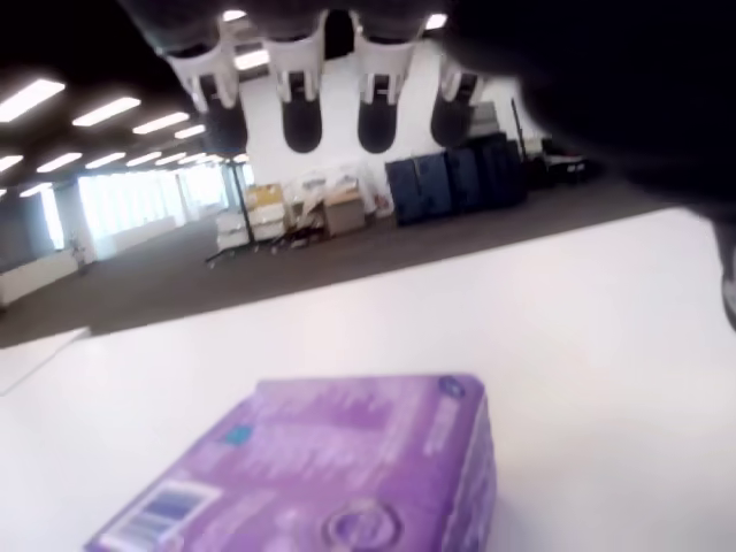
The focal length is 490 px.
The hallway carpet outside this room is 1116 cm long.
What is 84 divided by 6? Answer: 14
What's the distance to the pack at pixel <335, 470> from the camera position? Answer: 11.6cm
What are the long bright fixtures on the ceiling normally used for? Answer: Lighting the room
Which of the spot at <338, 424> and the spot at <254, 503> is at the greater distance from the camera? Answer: the spot at <338, 424>
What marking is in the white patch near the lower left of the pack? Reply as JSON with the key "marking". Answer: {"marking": "barcode"}
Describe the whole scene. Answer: A purple printed pack sits on a white table in the foreground, with dark-tipped gripper fingers reaching in from the top. Behind the table is a large room with a dark floor, rows of ceiling lights and bright windows on the left. Boxes, bags and dark blue containers are gathered near the far wall.
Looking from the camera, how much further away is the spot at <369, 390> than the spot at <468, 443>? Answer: 3.0cm
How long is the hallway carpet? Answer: The hallway carpet is 1116 cm long.
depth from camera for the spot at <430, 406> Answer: 14.0cm
